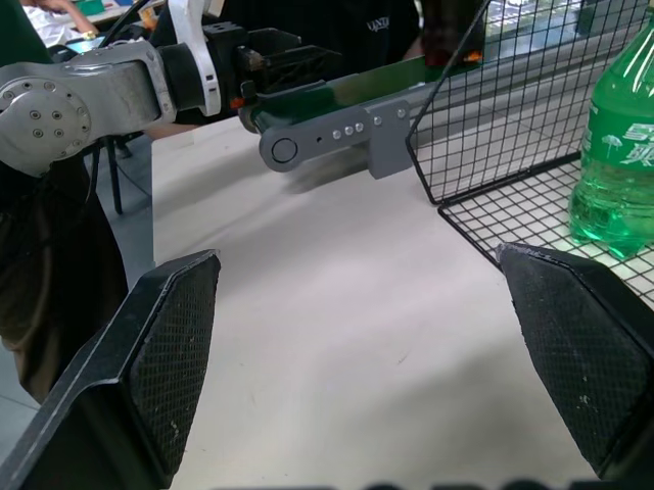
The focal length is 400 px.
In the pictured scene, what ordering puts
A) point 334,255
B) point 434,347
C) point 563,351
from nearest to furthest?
point 563,351 < point 434,347 < point 334,255

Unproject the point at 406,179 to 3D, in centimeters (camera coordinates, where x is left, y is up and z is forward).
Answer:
(-7.8, 6.1, 37.5)

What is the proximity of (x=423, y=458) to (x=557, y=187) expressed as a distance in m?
0.25

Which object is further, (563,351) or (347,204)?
(347,204)

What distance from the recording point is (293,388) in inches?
8.86

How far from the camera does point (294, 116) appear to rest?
13.39 inches

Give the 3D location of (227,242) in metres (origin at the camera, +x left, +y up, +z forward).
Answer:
(0.082, 0.002, 0.348)

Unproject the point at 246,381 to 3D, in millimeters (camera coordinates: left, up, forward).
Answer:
(44, -80, 233)

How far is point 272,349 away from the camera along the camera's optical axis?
248mm

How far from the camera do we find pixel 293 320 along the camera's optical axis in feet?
0.86

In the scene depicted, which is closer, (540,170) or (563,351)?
(563,351)

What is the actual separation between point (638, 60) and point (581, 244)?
0.380 ft

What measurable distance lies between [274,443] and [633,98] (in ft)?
0.84

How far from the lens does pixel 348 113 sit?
339mm

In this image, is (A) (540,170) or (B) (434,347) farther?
(A) (540,170)

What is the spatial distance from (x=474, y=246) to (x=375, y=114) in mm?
143

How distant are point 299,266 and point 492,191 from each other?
173 millimetres

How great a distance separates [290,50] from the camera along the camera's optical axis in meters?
0.33

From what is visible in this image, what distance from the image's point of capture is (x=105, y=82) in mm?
263

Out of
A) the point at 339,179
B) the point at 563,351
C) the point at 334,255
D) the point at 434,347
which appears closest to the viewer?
the point at 563,351

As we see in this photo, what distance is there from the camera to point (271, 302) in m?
0.28

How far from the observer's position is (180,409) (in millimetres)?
72

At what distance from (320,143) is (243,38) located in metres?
0.10
